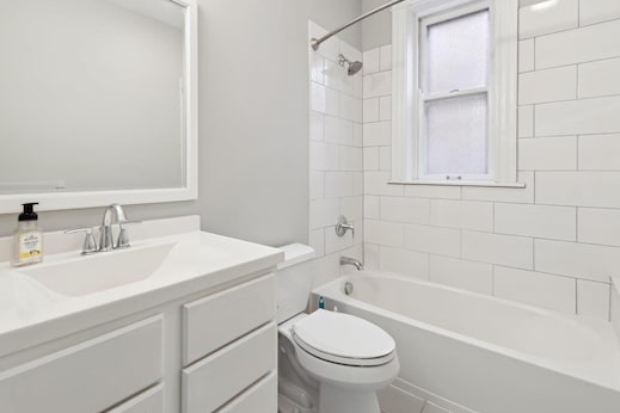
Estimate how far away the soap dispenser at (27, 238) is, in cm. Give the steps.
Endpoints: (27, 202), (27, 265)
Real size ≈ 16.4 cm
Apparent size = 265 - 202 = 63 px
Focal length ≈ 310 px
Distance from the camera = focal length × real size / apparent size = 310 × 16.4 / 63 = 80.7 cm
